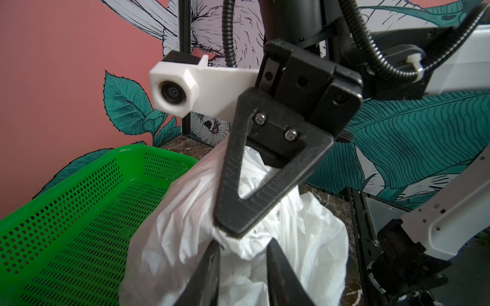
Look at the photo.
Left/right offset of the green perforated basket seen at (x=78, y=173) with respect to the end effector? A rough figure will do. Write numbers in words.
Left: thirty-five centimetres

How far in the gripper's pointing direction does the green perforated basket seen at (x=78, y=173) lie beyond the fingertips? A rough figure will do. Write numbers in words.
Twenty-five centimetres

